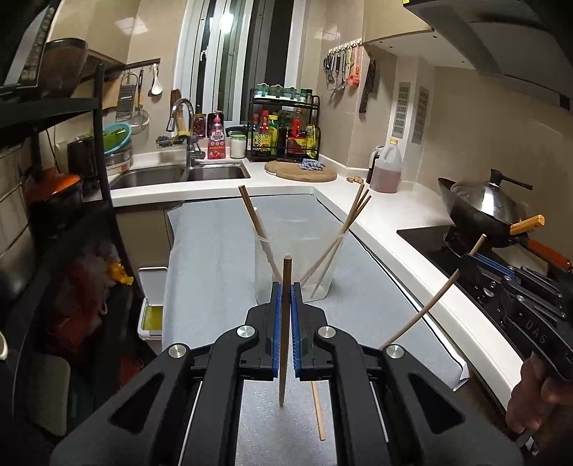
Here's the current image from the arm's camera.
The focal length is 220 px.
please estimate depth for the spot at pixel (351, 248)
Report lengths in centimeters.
~58.0 centimeters

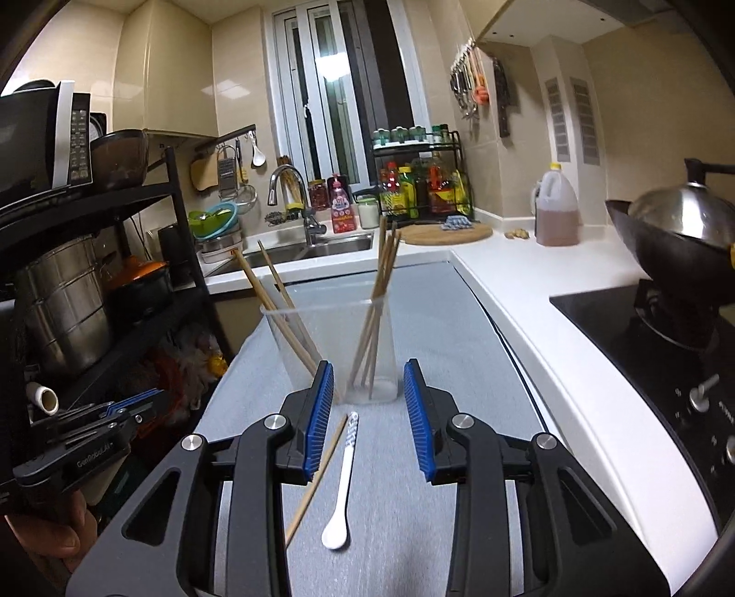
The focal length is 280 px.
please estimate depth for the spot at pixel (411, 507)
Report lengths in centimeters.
~21.3 centimeters

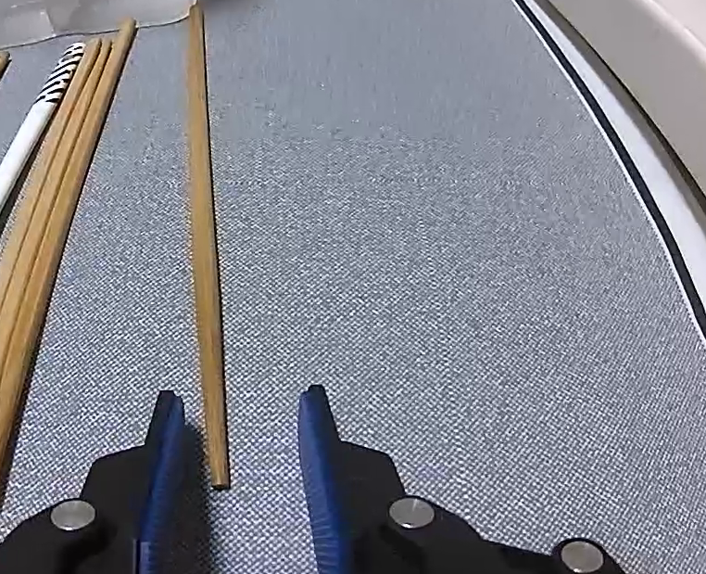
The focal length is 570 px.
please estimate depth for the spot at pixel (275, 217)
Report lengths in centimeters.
~17.0 centimeters

